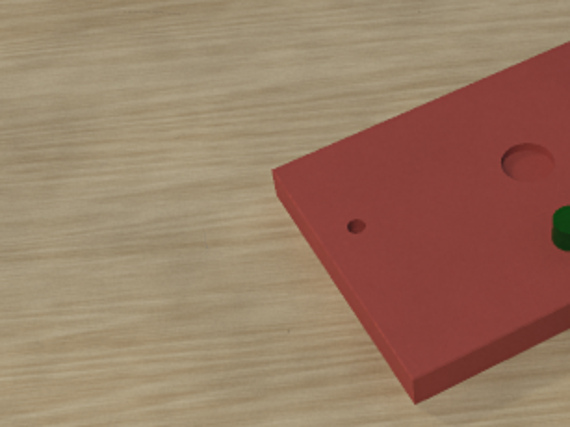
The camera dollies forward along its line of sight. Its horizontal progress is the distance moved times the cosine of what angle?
48 degrees
